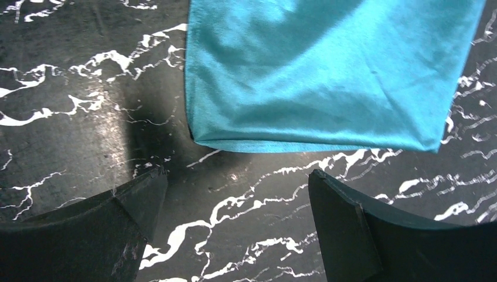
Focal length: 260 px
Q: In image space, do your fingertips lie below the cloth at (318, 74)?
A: Yes.
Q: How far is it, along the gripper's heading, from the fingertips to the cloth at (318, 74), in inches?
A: 3.6 inches.
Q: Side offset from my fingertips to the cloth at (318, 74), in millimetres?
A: Right by 65 millimetres.
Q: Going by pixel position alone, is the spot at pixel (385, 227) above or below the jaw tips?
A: Below.
